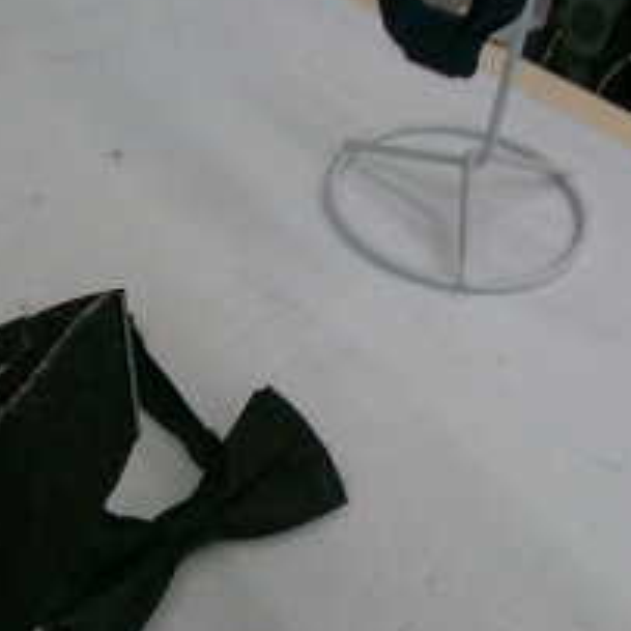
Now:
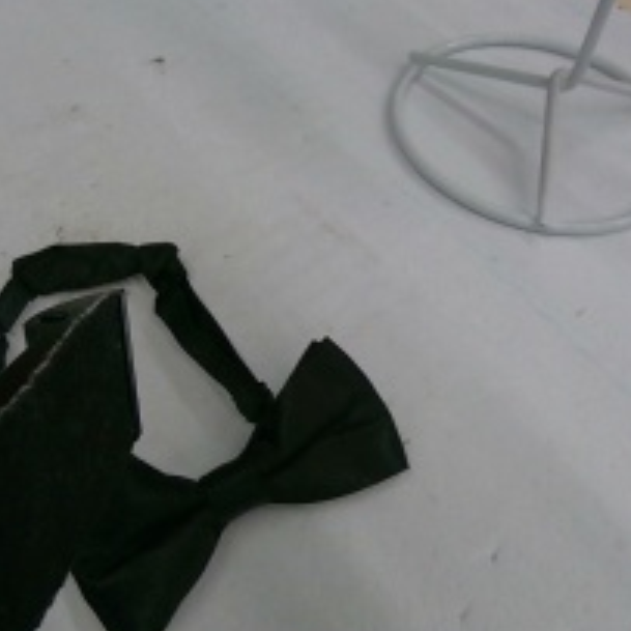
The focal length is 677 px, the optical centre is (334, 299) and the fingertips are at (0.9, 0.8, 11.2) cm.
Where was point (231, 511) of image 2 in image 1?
[184, 546]
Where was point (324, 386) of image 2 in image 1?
[268, 431]
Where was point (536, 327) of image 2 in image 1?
[461, 374]
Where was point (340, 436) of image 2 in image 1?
[284, 475]
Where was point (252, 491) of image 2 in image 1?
[204, 527]
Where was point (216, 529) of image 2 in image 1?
[170, 565]
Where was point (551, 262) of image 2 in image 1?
[473, 316]
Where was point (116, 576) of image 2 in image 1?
[75, 615]
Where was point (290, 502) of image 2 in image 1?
[239, 536]
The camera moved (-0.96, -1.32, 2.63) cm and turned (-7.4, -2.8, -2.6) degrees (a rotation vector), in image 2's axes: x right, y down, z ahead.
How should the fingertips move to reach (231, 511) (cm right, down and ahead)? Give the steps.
Same point in image 1: (184, 546)
Lens distortion: small
Without the rotation = (184, 546) rotated by (7.4, 2.8, 2.6) degrees = (215, 443)
Shift in y = 443 - 511 = -68 px
Pixels from centre = 443 - 299 = 144 px
Depth = (focal length × move down - pixels from centre × move ahead) / shift = (677 × (-1.32) - 144 × 2.63) / (-68) = (-893.64 - 378.72) / (-68) = -1272.36 / (-68) = 18.7 cm
Right of the camera = (x - centre x) × depth / focal length = (231 - 334) × 18.7 / 677 = -2.8 cm
Down from the camera = (y - centre y) × depth / focal length = (511 - 299) × 18.7 / 677 = 5.9 cm
Offset = (right, down, depth) - fingertips = (-2.8, 5.9, 18.7) - (0.9, 0.8, 11.2) = (-3.7, 5.1, 7.5) cm
Between the fingers? no
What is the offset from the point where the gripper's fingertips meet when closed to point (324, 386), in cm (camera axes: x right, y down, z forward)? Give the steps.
Same point in image 1: (268, 431)
Lens distortion: small
Without the rotation = (268, 431) rotated by (7.4, 2.8, 2.6) degrees = (298, 339)
Shift in y = 339 - 386 = -47 px
Pixels from centre = 339 - 299 = 40 px
Depth = (focal length × move down - pixels from centre × move ahead) / shift = (677 × (-1.32) - 40 × 2.63) / (-47) = (-893.64 - 105.2) / (-47) = -998.84 / (-47) = 21.3 cm
Right of the camera = (x - centre x) × depth / focal length = (324 - 334) × 21.3 / 677 = -0.3 cm
Down from the camera = (y - centre y) × depth / focal length = (386 - 299) × 21.3 / 677 = 2.7 cm
Offset = (right, down, depth) - fingertips = (-0.3, 2.7, 21.3) - (0.9, 0.8, 11.2) = (-1.2, 1.9, 10.1) cm
Between the fingers? no
